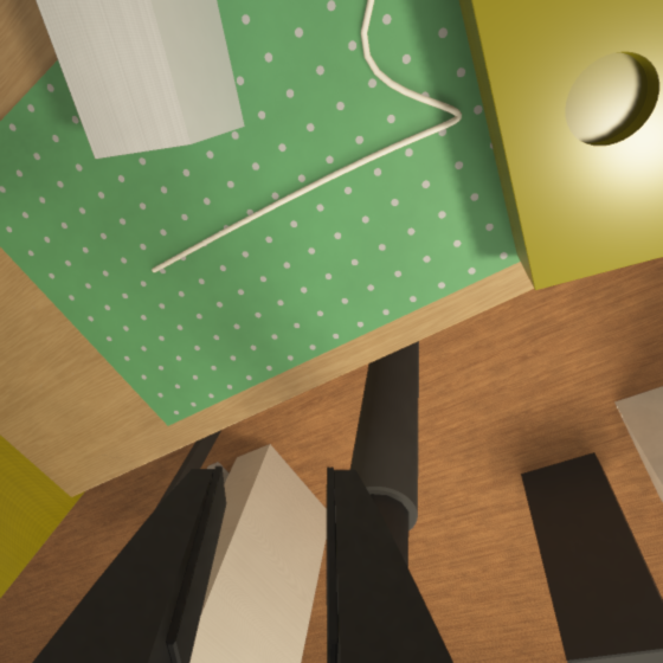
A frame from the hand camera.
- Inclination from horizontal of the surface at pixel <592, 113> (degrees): 0°
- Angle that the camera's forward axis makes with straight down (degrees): 31°
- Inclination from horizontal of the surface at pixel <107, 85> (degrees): 0°
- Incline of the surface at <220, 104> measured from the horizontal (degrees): 90°
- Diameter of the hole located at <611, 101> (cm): 5cm
